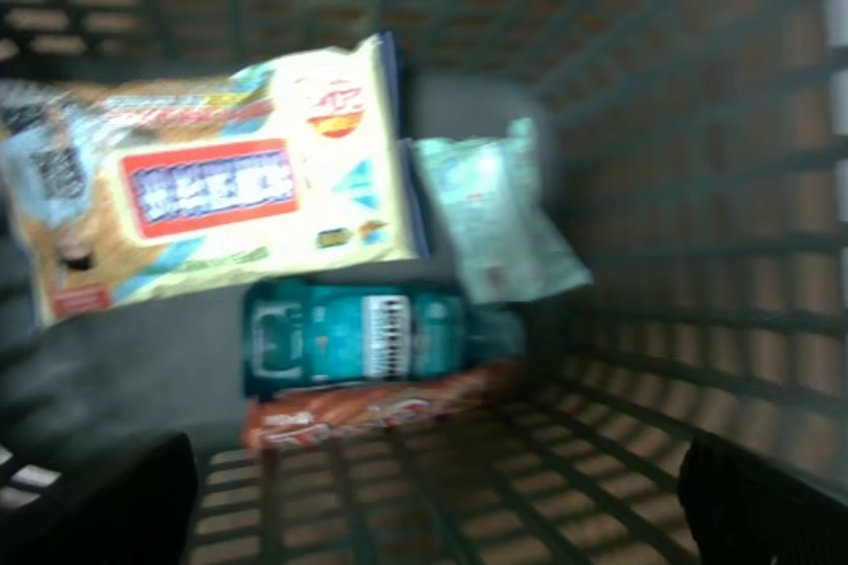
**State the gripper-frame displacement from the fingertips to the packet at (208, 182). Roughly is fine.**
12 cm left, 0 cm up, 19 cm forward

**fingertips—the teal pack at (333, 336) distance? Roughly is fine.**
21 cm

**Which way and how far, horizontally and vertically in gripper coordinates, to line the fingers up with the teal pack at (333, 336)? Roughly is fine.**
6 cm left, 9 cm down

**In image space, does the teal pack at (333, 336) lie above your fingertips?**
yes

